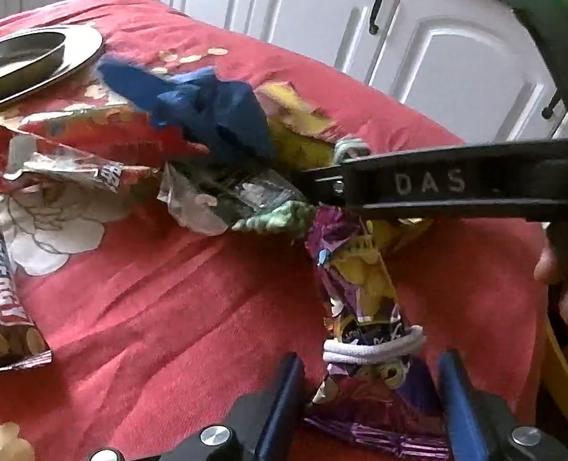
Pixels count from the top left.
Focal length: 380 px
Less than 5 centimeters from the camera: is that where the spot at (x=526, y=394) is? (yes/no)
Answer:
no
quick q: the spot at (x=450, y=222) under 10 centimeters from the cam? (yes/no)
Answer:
no
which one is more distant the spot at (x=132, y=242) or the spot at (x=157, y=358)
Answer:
the spot at (x=132, y=242)
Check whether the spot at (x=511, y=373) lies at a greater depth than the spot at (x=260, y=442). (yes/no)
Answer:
yes
